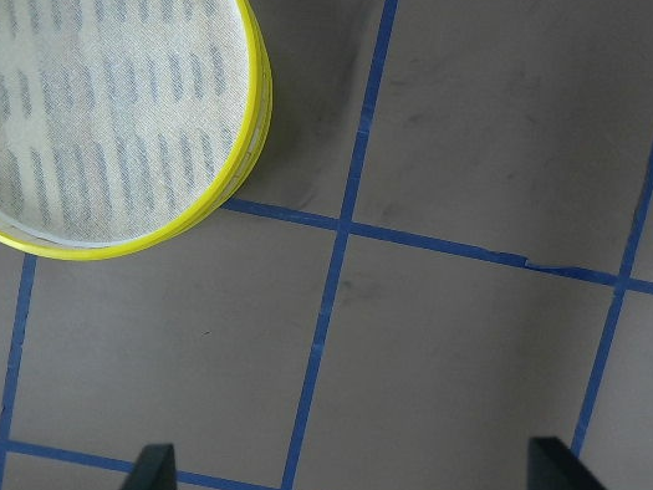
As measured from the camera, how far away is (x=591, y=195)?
473 mm

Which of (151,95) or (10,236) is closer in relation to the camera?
(10,236)

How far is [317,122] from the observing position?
45.4 centimetres

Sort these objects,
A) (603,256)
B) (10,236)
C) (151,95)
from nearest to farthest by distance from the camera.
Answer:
(10,236) → (151,95) → (603,256)

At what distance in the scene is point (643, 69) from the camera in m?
0.461

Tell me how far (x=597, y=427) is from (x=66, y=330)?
0.456 m

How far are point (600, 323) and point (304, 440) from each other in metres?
0.268

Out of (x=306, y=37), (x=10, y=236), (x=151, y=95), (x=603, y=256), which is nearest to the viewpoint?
(x=10, y=236)

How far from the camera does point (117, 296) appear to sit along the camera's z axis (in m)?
0.466

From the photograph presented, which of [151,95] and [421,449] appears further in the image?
[421,449]

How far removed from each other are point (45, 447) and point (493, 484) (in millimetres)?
384

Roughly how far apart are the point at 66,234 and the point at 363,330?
0.794ft

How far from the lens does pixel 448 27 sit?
449 mm

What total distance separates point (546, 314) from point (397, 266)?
5.19 inches

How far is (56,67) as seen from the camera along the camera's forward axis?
0.355m

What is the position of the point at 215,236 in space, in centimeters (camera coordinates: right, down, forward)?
(-9.0, -0.7, 46.3)

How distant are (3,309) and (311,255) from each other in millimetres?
256

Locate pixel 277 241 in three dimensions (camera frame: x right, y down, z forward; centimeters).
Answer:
(-4.0, -0.3, 46.6)

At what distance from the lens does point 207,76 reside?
0.359 metres

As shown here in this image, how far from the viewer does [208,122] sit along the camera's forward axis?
363 millimetres

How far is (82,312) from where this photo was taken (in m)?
0.466

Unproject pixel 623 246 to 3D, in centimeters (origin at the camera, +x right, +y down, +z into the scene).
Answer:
(24.5, 0.1, 48.1)

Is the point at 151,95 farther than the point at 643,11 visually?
No
